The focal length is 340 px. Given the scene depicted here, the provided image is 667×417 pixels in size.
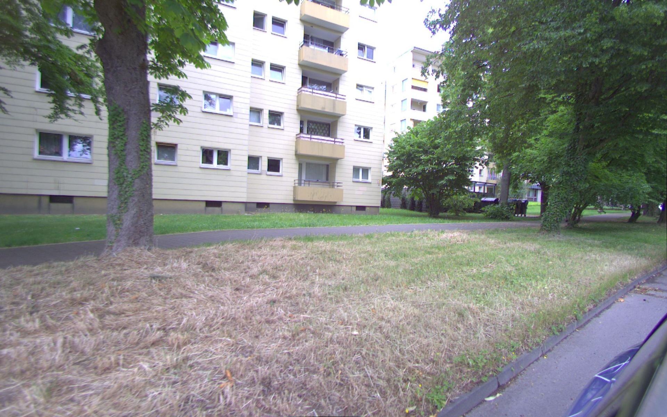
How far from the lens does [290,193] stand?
2066cm

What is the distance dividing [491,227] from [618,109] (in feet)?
22.7

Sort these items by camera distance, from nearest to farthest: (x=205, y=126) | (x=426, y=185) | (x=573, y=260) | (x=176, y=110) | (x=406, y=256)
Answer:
(x=176, y=110), (x=406, y=256), (x=573, y=260), (x=205, y=126), (x=426, y=185)

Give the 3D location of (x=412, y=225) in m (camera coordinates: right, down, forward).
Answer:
(3.50, 0.85, 14.37)

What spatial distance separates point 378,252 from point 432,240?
3.30 meters

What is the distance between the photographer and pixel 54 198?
47.7 ft

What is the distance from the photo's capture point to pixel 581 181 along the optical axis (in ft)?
44.4

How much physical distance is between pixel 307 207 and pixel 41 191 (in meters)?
12.6

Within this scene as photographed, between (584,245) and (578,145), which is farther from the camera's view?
(578,145)

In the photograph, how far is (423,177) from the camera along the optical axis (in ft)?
77.7

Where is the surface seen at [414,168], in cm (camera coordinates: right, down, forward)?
(512, -210, 2061)

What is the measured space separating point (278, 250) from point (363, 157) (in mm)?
17371

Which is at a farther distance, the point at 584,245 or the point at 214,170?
the point at 214,170

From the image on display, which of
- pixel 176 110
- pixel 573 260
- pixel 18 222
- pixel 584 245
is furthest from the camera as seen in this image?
pixel 18 222

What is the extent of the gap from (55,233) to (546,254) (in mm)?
11846

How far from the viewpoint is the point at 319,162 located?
22.5 m

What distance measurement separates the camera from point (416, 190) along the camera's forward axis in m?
26.0

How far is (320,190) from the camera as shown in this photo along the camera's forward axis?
20732mm

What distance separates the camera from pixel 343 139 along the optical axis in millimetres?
21534

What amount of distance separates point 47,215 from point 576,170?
18903mm

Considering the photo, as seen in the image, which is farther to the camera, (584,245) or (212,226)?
(212,226)

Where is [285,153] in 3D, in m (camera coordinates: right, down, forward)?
(-2.60, -2.92, 20.45)

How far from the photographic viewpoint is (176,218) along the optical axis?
14147 millimetres
